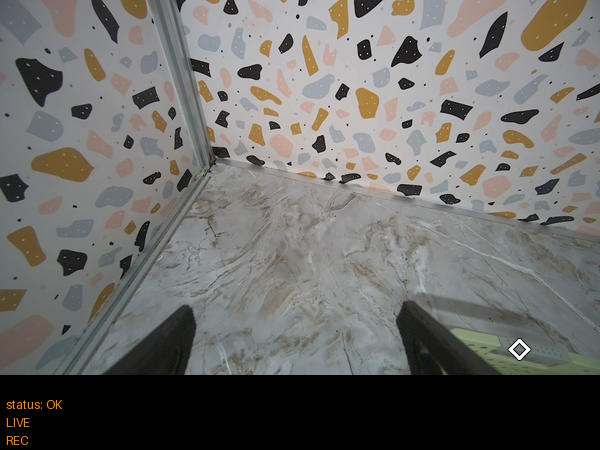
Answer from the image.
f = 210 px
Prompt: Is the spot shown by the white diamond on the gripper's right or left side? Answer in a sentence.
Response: I'd say right.

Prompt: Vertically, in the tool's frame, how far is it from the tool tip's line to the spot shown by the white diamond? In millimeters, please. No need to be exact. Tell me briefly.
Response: 174 millimeters down in the wrist view.

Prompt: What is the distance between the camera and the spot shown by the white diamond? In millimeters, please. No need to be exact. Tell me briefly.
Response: Close to 248 millimeters.

